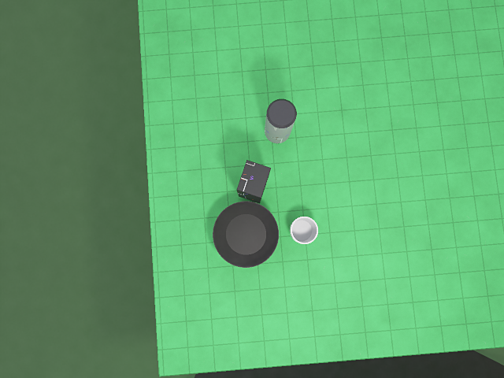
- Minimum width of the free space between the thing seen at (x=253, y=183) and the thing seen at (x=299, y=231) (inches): 2.9
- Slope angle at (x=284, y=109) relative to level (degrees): 0
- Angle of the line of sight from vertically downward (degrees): 6
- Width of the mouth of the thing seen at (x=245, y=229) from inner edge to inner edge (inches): 4.8
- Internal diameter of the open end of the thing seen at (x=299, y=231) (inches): 1.8
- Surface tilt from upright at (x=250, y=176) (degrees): 90
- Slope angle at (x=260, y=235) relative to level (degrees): 0
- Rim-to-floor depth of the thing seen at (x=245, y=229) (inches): 1.6
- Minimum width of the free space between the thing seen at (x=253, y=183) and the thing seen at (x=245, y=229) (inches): 0.2
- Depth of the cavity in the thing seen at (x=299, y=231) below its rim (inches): 2.0
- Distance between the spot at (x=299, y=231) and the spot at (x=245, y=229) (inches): 4.2
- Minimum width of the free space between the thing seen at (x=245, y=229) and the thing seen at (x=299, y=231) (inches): 0.9
